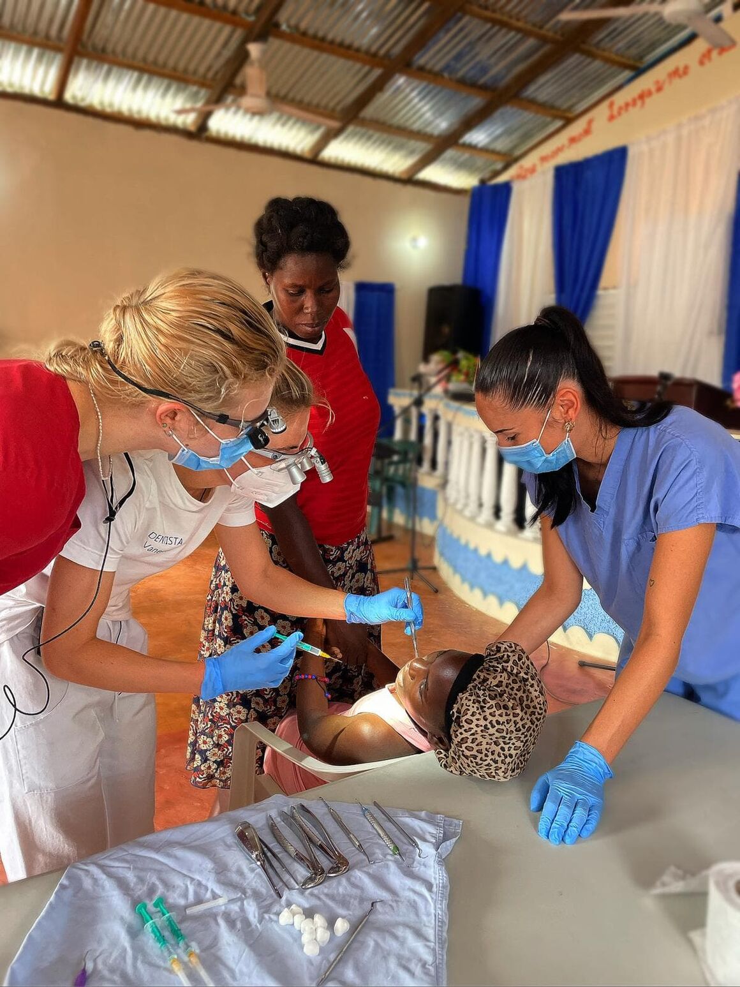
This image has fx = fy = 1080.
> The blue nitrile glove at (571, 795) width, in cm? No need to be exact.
Looks like 9 cm.
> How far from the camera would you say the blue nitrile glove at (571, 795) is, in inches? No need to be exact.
Roughly 58 in from the viewpoint.
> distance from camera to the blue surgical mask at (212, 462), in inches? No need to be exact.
Depth: 68 in.
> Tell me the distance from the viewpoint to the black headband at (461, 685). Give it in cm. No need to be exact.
Looks like 178 cm.
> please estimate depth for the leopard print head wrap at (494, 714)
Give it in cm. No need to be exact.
Looks like 166 cm.
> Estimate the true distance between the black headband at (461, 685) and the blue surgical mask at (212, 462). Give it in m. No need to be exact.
Looks like 0.54 m.
